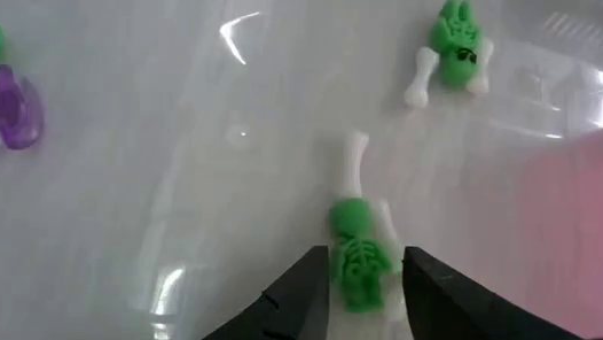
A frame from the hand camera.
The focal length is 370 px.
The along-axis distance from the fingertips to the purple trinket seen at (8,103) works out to eight millimetres.
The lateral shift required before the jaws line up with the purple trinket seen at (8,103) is one hundred one millimetres left.
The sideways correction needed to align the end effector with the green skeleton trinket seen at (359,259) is five millimetres left.
